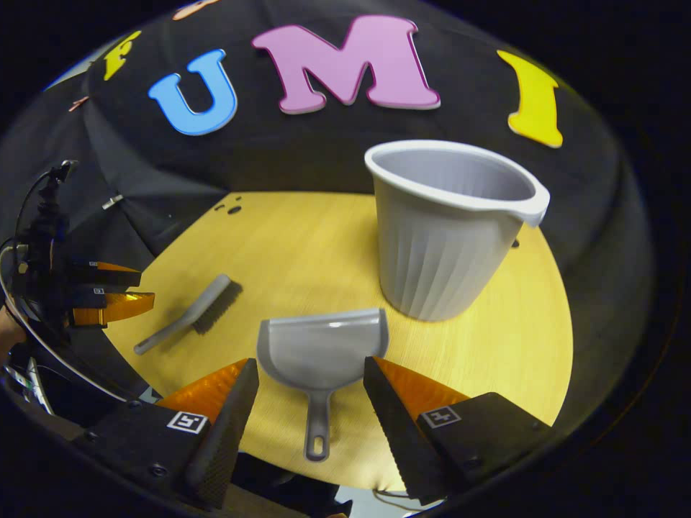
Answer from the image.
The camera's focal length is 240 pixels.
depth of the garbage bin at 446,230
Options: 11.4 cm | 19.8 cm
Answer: 19.8 cm
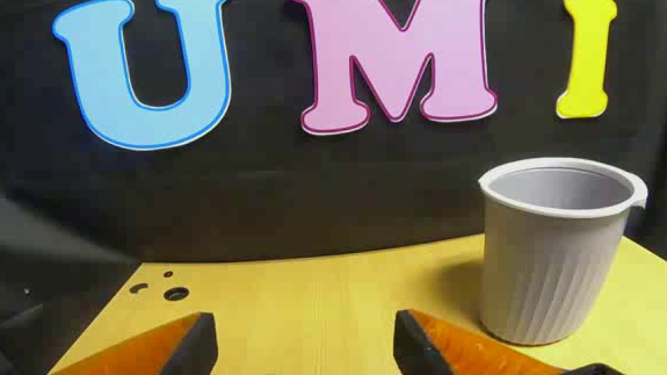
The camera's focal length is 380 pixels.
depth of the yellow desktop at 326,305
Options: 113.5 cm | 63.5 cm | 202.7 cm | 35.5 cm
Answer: 63.5 cm
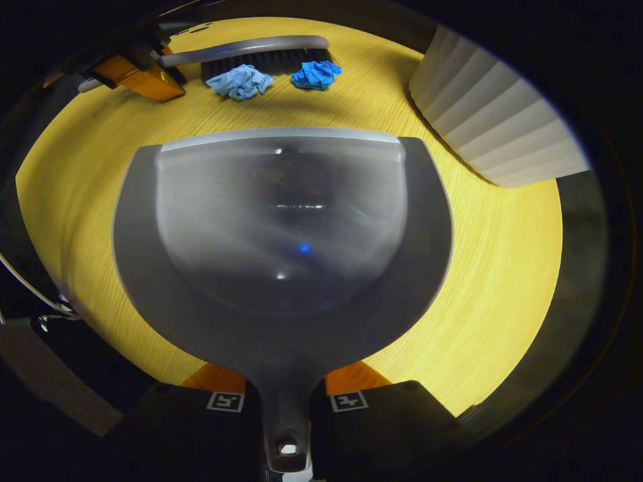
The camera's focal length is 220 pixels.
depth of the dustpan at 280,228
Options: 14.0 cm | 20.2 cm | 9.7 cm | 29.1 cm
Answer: 14.0 cm
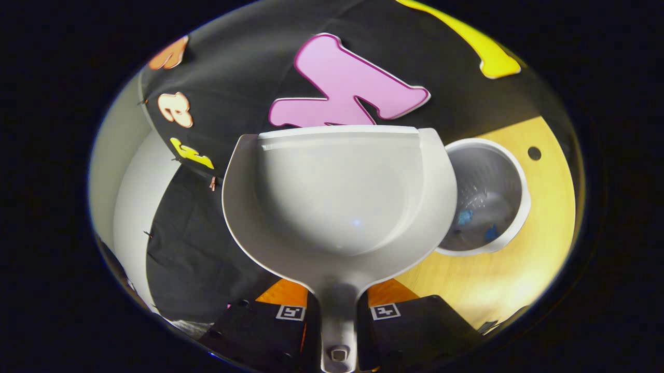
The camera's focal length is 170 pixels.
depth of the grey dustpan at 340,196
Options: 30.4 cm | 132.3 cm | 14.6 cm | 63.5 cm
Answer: 14.6 cm
